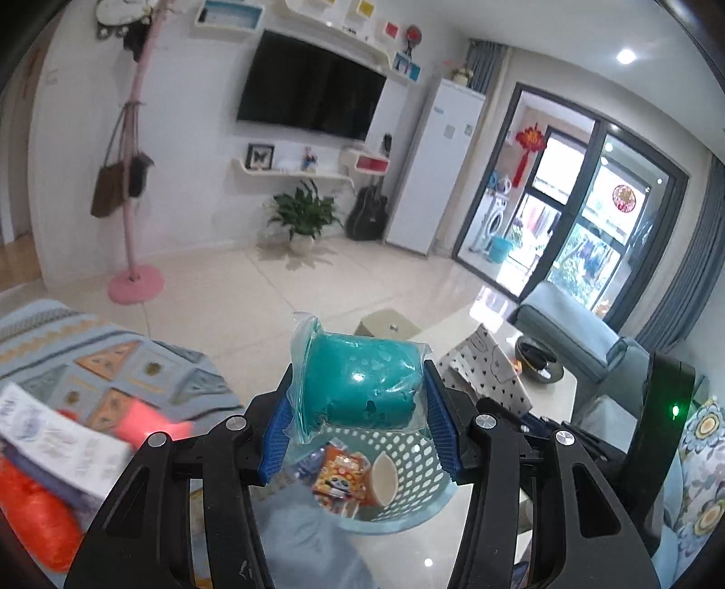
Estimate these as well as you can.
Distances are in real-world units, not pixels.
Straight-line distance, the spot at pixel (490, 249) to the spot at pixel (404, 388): 3.86 meters.
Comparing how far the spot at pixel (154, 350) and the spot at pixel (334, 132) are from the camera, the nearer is the spot at pixel (154, 350).
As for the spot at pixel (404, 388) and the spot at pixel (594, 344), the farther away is the spot at pixel (594, 344).
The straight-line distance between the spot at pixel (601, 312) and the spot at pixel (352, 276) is 3.53 meters.
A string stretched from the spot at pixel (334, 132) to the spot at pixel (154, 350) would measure 1.98 meters.
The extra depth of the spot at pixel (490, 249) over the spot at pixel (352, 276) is 1.49 meters.
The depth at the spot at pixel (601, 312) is 2.82 meters.
